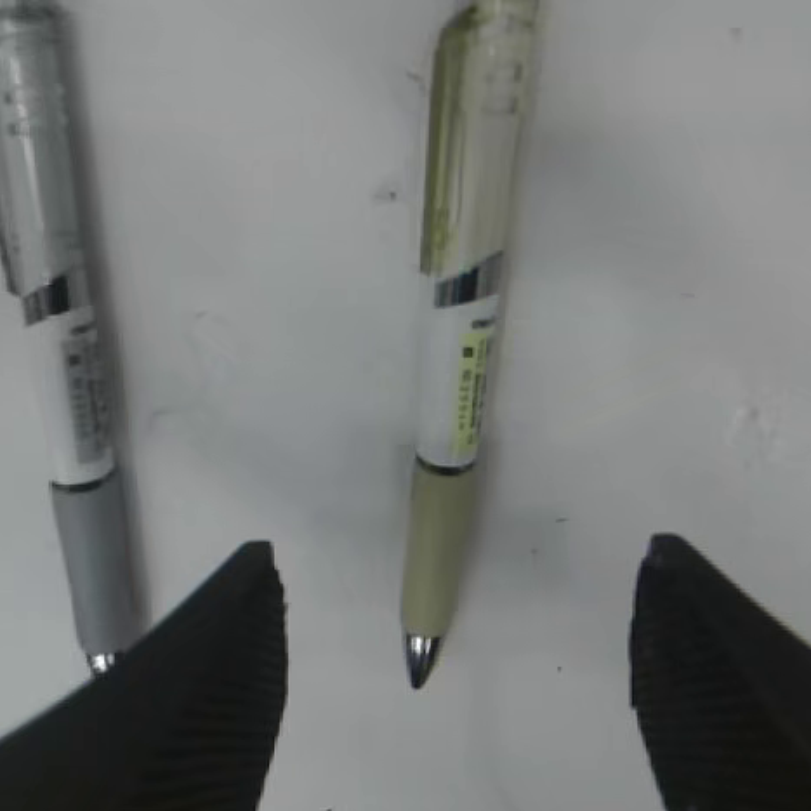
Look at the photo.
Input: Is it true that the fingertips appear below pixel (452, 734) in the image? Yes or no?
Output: no
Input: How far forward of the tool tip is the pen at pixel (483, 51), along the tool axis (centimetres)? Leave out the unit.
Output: 4.5
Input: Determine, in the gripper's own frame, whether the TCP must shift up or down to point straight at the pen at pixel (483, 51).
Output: up
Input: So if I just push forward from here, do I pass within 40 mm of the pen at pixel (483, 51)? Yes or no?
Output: no
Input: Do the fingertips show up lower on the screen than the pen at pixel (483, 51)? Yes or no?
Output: yes
